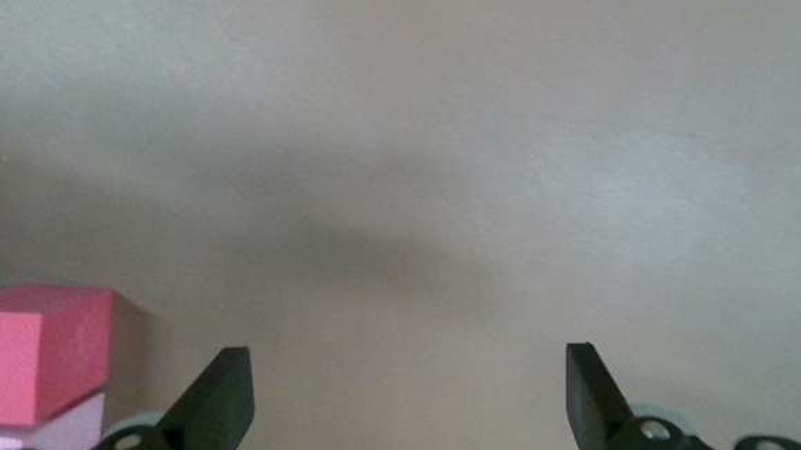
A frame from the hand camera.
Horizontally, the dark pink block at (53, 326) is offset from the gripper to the left.
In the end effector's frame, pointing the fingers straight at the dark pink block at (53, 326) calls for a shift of 0.202 m to the left and 0.047 m down.
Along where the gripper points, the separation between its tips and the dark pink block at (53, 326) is 0.122 m.
